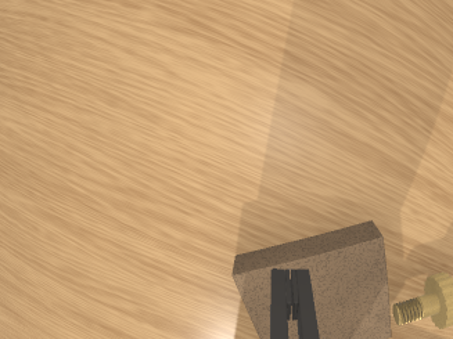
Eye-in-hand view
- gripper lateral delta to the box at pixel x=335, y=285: right 37 mm
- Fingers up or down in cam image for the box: down
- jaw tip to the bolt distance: 150 mm
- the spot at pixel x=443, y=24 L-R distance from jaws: right 113 mm
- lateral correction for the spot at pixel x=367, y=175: right
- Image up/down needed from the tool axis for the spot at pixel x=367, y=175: up
